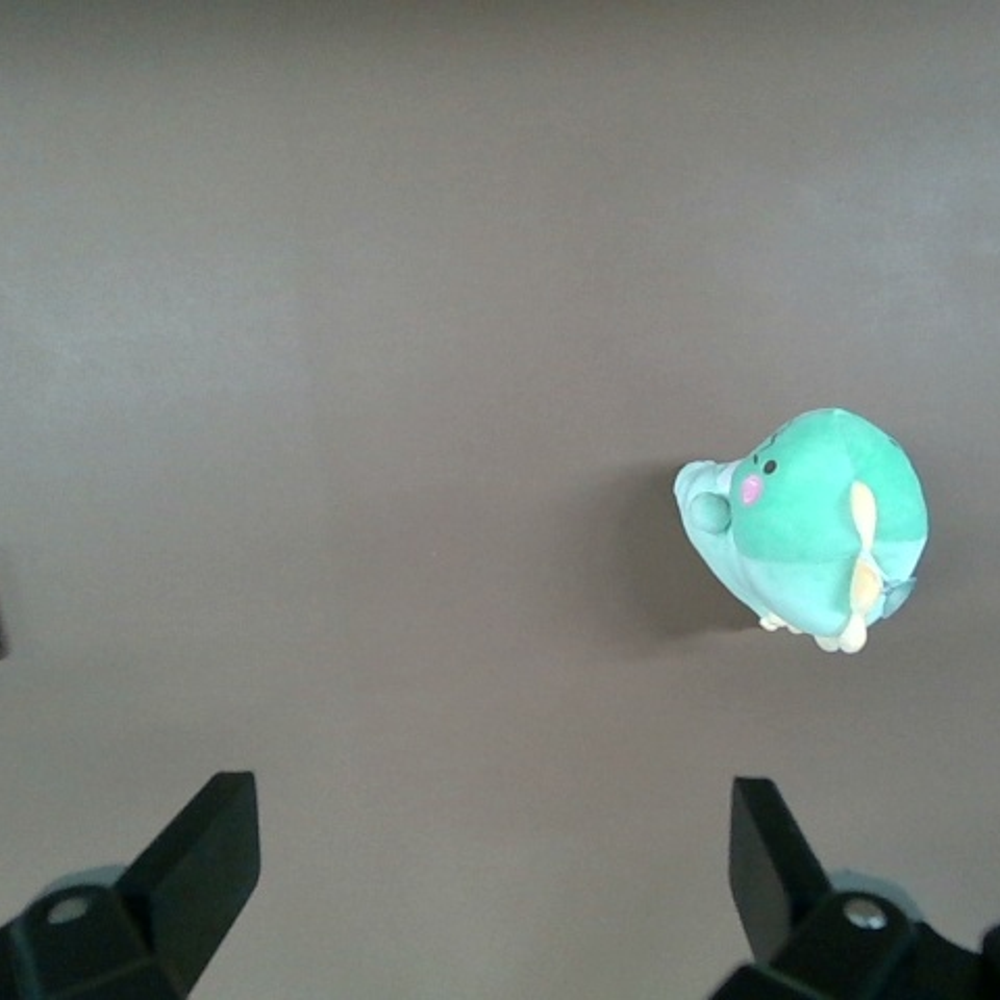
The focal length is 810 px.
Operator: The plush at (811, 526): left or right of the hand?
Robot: Right
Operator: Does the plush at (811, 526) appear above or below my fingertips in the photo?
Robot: Above
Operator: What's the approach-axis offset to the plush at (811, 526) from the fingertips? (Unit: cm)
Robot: 25.3 cm
